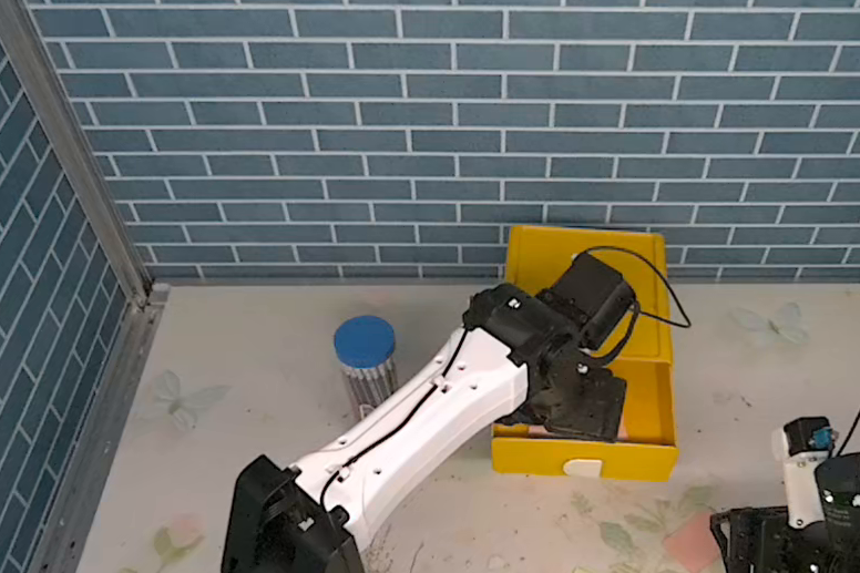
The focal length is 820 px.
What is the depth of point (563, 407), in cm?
73.7
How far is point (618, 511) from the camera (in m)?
0.995
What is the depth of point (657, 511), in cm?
99.6
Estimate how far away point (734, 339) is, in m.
1.191
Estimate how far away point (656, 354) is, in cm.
86.7
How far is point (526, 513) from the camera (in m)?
0.994
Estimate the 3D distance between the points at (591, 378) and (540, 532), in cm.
27.6
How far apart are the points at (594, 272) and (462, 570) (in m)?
0.426
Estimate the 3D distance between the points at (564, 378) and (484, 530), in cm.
37.8
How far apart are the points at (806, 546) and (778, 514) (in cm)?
3.5
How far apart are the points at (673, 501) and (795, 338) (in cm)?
34.8
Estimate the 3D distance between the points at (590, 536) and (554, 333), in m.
0.442
